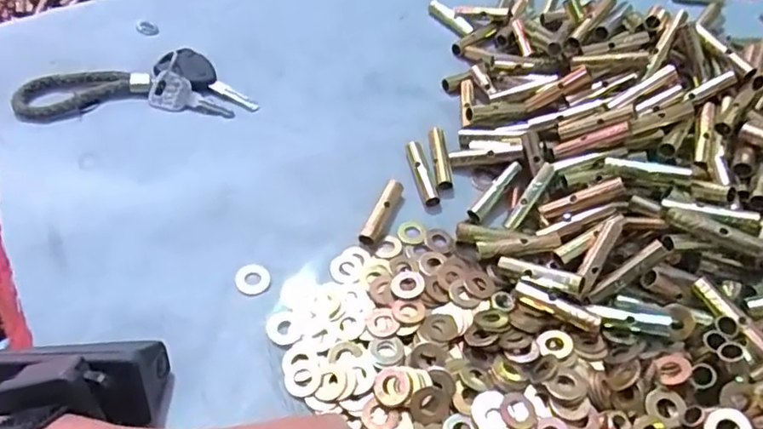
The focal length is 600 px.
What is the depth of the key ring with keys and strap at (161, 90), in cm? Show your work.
Endpoints: (12, 110), (257, 103)
Actual size: about 15.5 cm
Apparent size = sqrt((257 - 12)^2 + (110 - 103)^2) = 245 px
Distance = focal length * actual size / apparent size = 600 * 15.5 / 245 = 38.0 cm
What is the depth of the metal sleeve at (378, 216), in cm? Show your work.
Endpoints: (399, 182), (364, 245)
Actual size: about 4.0 cm
Apparent size = sqrt((399 - 364)^2 + (245 - 182)^2) = 72 px
Distance = focal length * actual size / apparent size = 600 * 4.0 / 72 = 33.3 cm
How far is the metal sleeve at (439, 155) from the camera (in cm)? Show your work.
Endpoints: (435, 126), (446, 190)
Actual size: about 3.9 cm
Apparent size = sqrt((446 - 435)^2 + (190 - 126)^2) = 65 px
Distance = focal length * actual size / apparent size = 600 * 3.9 / 65 = 36.0 cm
